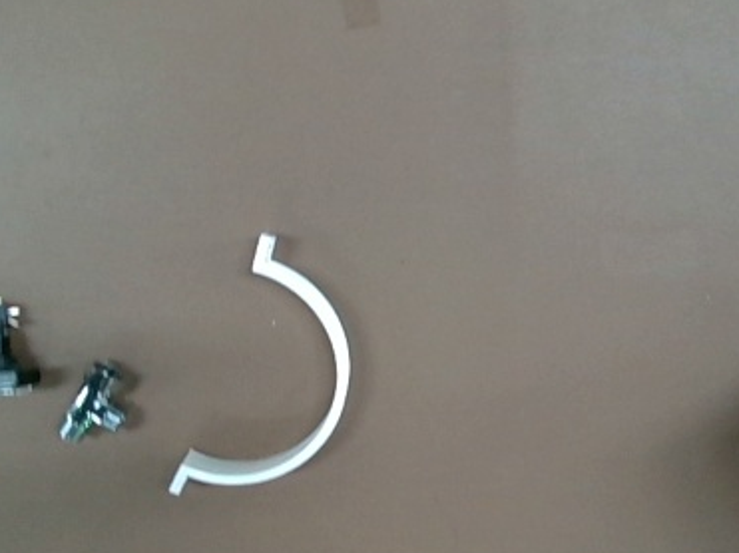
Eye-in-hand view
Input: From the camera, how far is the point at (x=447, y=257)?
A) 12.2 inches
B) 21.1 inches
C) 36.5 inches
D) 63.0 inches
Output: B
Input: I'd like the distance from the camera to the point at (x=443, y=552).
A) 45.6 inches
B) 22.2 inches
Output: B
Input: Distance, the point at (x=148, y=178) to the point at (x=443, y=552)?
A) 13.4 inches
B) 19.6 inches
Output: A
Input: Camera-to-point at (x=666, y=402) range?
A) 42.5 inches
B) 21.5 inches
Output: B
Input: Depth to the point at (x=148, y=178), please.
A) 38.8 inches
B) 21.0 inches
C) 131.6 inches
D) 71.4 inches
Output: B
